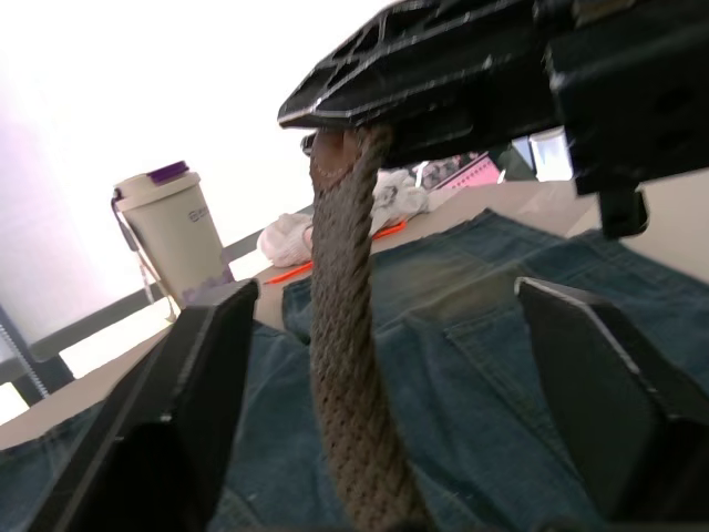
Input: the camera and pixel (51,334) less than 40 cm apart?
Output: no
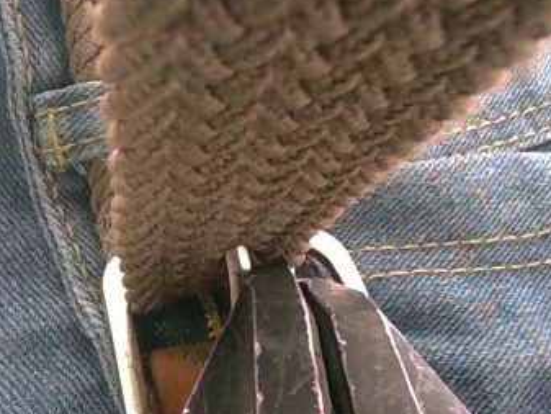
Input: the camera and the buckle located at (133,370) less than 5.9 cm apart?
Output: no
